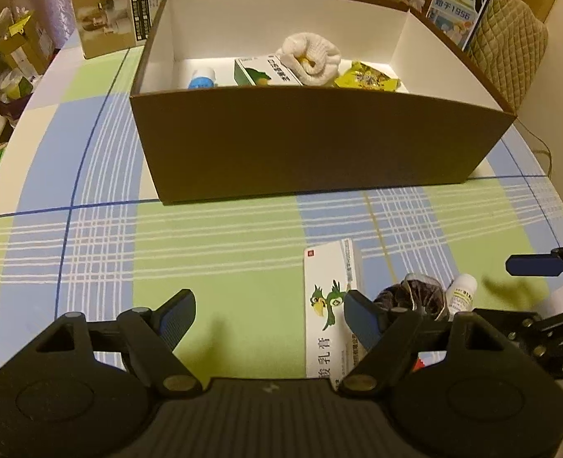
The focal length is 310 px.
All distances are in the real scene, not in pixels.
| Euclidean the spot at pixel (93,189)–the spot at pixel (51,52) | 88.3 centimetres. |
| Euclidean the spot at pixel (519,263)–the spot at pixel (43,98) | 59.0 centimetres. |
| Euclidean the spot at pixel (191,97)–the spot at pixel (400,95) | 14.4 centimetres. |
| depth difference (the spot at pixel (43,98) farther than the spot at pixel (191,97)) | 14.3 centimetres. |
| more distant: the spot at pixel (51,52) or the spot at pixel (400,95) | The spot at pixel (51,52). |
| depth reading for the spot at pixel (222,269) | 24.3 centimetres. |
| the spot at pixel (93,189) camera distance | 26.1 centimetres. |
